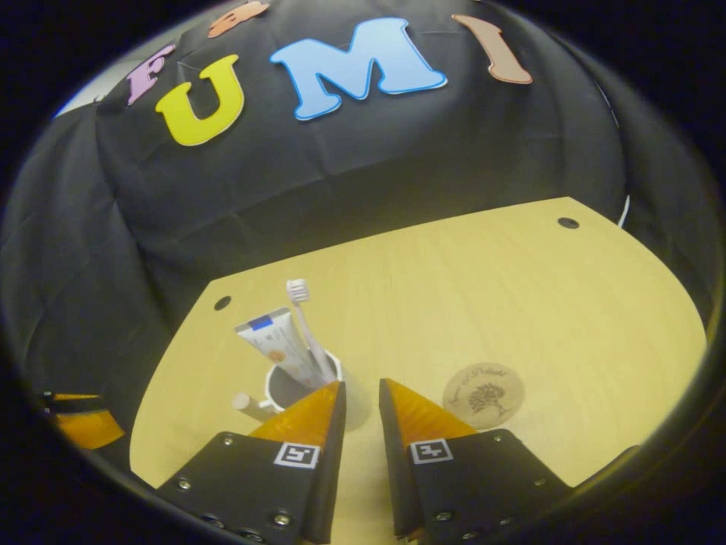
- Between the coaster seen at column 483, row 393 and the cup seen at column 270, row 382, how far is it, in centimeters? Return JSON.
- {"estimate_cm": 21.7}
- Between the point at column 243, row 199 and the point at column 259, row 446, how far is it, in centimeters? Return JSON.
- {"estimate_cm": 60.9}
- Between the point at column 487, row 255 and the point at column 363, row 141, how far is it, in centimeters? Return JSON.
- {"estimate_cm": 36.4}
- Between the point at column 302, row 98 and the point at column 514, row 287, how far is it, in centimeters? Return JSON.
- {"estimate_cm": 57.6}
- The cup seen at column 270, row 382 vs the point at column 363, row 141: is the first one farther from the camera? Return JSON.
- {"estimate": false}
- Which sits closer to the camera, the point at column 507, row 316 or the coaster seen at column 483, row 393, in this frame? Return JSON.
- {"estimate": "coaster seen at column 483, row 393"}
